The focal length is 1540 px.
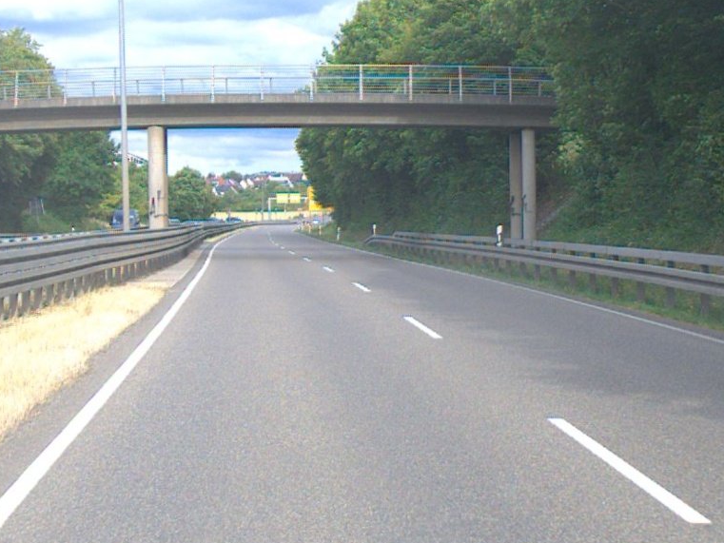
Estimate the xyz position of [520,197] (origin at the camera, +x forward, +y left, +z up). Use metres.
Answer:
(60.46, -6.22, 2.80)

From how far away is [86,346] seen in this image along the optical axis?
17.1 m

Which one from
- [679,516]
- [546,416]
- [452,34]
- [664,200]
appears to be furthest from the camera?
[452,34]

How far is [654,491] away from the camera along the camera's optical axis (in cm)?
878

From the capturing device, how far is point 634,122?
151 ft

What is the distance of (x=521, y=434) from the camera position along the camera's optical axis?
11014 mm

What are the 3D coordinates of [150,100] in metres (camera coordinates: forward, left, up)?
(55.82, 7.72, 5.96)

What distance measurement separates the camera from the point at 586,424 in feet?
38.0

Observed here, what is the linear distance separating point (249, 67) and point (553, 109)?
11197 millimetres

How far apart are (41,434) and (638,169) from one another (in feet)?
118

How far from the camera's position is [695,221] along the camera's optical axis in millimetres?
39212

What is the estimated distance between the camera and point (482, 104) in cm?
5590

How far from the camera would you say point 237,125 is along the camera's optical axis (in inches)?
2364

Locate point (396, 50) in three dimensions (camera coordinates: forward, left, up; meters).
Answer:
(75.60, -1.69, 10.38)

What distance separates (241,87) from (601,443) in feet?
172

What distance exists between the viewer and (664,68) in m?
40.1

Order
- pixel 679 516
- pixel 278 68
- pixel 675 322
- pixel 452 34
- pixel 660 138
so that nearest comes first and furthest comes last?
pixel 679 516
pixel 675 322
pixel 660 138
pixel 278 68
pixel 452 34

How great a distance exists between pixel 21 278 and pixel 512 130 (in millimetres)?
39262

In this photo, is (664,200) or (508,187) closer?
(664,200)

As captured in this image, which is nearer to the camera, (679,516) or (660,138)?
(679,516)

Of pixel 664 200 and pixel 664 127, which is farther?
pixel 664 127

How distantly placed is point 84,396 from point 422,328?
858cm

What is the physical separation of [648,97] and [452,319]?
25.8m
